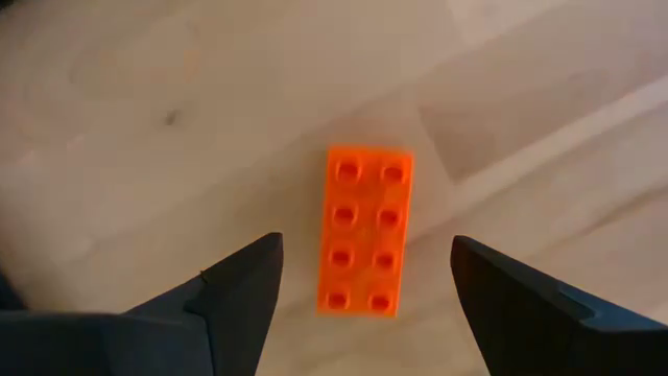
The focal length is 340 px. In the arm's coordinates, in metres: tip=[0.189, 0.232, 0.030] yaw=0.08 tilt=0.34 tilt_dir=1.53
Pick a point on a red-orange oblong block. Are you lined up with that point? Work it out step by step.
Red-orange oblong block: pixel (364, 230)
Going straight down, the gripper lands at: (360, 239)
Offset right in the image ≈ 0.002 m
Offset up in the image ≈ 0.003 m
Image right, in the arm's axes = (cos(yaw), sin(yaw)) = (cos(0.08), sin(0.08)) = (0.997, 0.080)
Image up, in the arm's axes = (-sin(yaw), cos(yaw)) = (-0.080, 0.997)
Move = offset right × image right + offset up × image up = 0.002 × (0.997, 0.080) + 0.003 × (-0.080, 0.997) = (0.002, 0.003) m
Goal = tip + move = (0.189, 0.232) + (0.002, 0.003) = (0.191, 0.235) m
Length of the move = √(0.002² + 0.003²) = 0.004 m
Lined up (within 0.02 m)? 0.004 < 0.02, so yes
